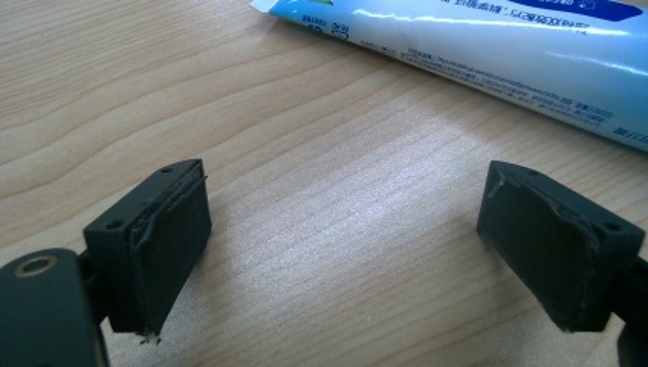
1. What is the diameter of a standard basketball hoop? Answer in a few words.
18 inches (about 46 cm)
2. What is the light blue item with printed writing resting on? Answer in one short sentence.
It is resting on a table.
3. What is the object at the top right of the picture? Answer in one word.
Tube
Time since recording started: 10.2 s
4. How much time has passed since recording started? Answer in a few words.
10.2 seconds
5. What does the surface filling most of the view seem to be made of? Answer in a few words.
Light wood or wood-effect laminate
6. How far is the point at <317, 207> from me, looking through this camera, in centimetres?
10.7
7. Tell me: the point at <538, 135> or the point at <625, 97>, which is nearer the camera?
point at <625, 97>
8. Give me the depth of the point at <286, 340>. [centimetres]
9.1
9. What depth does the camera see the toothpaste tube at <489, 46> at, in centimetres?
10.7
